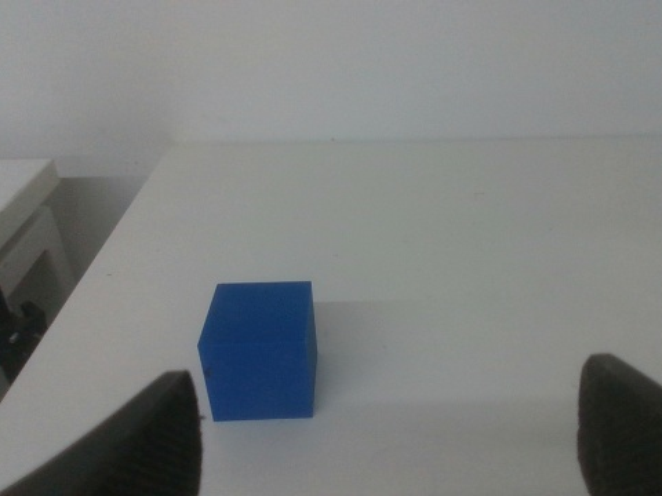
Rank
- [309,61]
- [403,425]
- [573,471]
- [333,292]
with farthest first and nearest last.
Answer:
1. [309,61]
2. [333,292]
3. [403,425]
4. [573,471]

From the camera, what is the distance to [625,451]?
0.312ft

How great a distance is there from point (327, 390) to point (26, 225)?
0.398 meters

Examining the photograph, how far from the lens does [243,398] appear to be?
0.318 meters

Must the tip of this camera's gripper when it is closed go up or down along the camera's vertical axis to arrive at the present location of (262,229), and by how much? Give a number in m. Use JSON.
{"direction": "up", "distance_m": 0.044}

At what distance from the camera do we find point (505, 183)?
0.535 metres

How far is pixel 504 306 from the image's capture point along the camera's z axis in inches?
15.28

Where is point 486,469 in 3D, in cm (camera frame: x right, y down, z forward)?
(7.2, 10.3, 28.5)

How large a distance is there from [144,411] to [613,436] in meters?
0.075

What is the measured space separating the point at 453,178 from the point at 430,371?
0.252m

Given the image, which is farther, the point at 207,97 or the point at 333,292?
the point at 207,97

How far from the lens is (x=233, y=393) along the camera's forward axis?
1.038 feet

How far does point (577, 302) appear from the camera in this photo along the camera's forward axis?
386 mm

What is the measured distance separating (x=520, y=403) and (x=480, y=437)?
0.108 ft

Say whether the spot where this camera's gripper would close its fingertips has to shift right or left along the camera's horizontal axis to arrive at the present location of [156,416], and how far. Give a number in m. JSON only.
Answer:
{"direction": "left", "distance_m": 0.040}

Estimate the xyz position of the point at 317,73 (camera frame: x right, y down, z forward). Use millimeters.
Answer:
(-12, -167, 603)

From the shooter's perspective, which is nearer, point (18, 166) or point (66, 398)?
point (66, 398)

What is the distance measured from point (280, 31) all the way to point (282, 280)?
27.0 cm

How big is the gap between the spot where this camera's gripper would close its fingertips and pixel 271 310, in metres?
0.206

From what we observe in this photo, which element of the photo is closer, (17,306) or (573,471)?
(573,471)

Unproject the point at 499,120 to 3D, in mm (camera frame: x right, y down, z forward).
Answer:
(167, -127, 610)

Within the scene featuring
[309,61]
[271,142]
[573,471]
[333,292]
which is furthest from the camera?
[271,142]

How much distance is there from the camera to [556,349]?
0.351m

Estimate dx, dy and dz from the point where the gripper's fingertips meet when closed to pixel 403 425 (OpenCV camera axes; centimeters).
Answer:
(2.3, 6.0, 19.5)

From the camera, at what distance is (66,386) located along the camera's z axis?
359 millimetres

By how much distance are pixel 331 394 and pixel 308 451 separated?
1.51 inches

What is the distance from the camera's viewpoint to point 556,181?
21.02 inches
